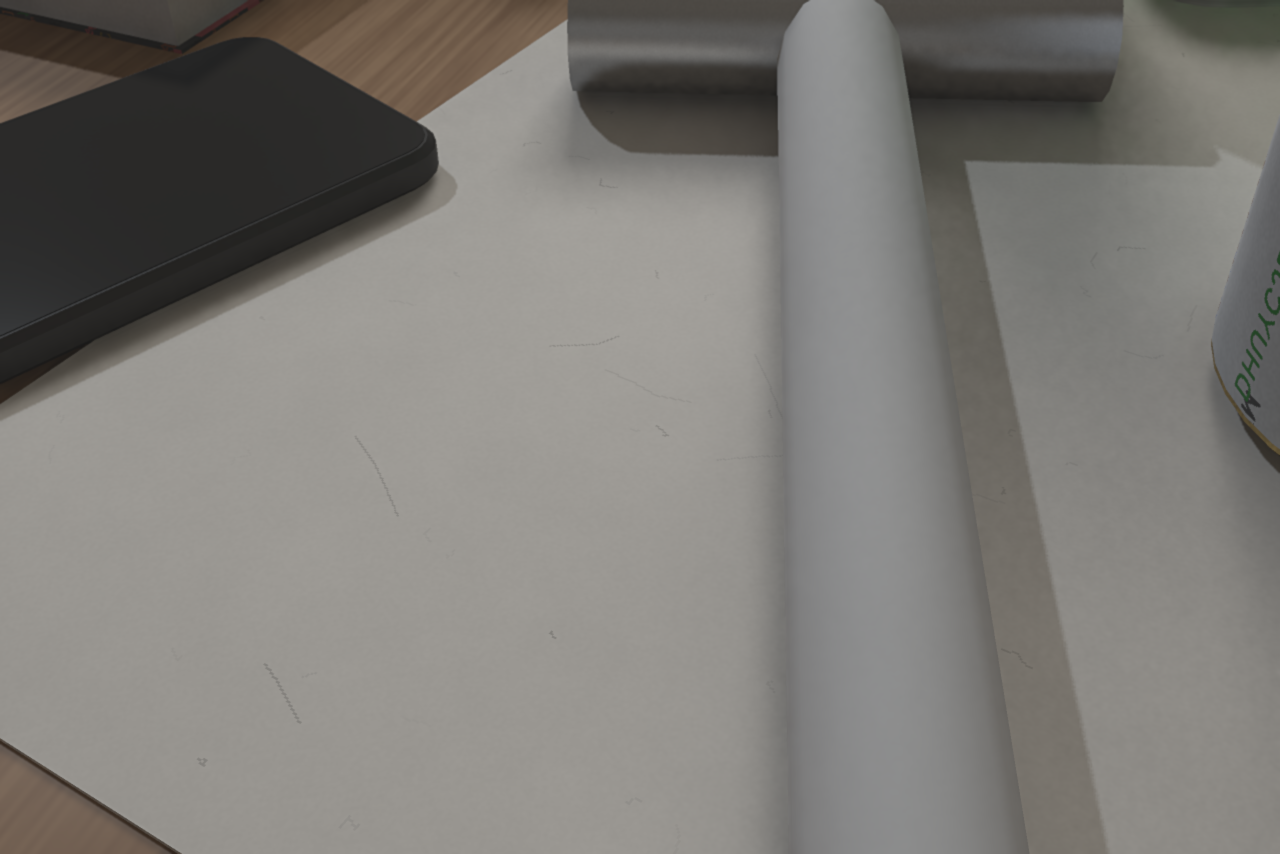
> Range to point (886,30), in millimetres?
273 mm
> Point (89,655): less than 300 mm from camera?
Yes
> How far would I have to move to get from point (543,488) to point (775,810) in a straight line, in millimetres?
64 mm
> How far is point (151,120) to point (987,94), in millimetres?
169 mm
